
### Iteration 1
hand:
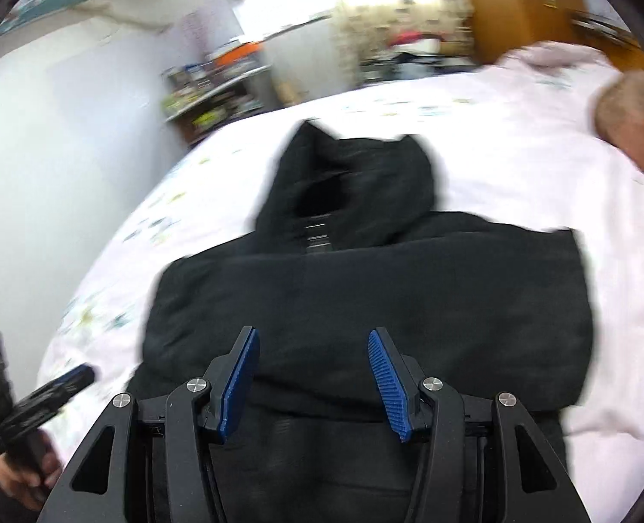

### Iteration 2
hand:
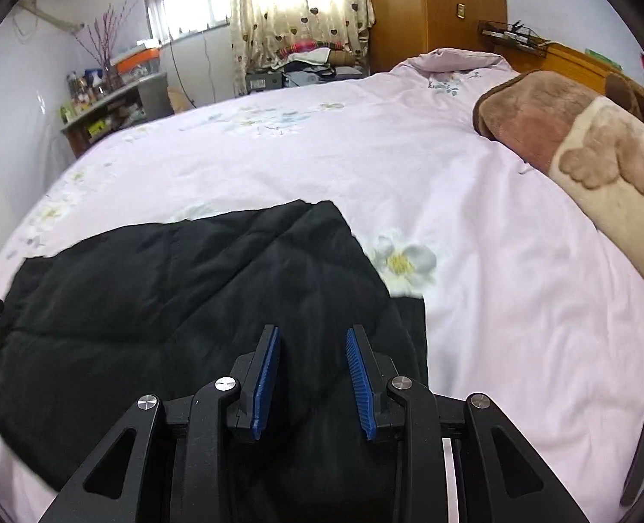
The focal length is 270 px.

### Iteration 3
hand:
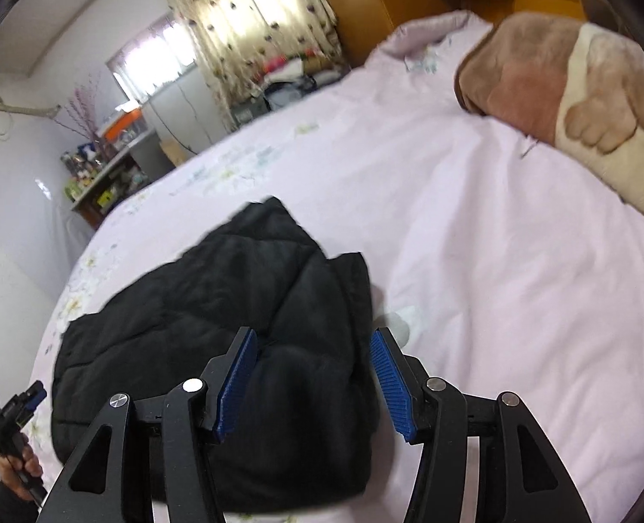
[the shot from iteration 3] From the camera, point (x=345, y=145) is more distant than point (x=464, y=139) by 12.2 cm.
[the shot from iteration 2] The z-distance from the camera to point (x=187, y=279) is 15.3 cm.
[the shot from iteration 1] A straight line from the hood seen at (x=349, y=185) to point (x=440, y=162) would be 17.8 cm long.
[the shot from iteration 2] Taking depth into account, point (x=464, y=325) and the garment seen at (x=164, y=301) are 22.7 cm apart.
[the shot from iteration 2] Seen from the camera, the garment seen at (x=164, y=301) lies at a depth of 14.3 cm.
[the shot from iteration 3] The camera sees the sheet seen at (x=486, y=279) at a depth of 21.2 cm.
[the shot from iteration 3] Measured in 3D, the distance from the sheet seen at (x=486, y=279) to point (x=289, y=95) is 141.7 cm.
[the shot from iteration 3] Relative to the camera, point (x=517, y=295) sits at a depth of 18.9 cm.
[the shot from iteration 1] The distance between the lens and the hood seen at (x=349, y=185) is 29.5 cm.
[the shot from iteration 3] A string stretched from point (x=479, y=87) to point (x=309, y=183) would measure 40.0 cm.
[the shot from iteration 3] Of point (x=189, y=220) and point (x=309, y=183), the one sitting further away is point (x=189, y=220).
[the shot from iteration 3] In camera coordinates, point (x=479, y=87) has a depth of 36.7 cm.
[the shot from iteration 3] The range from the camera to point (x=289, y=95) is 123.4 cm.
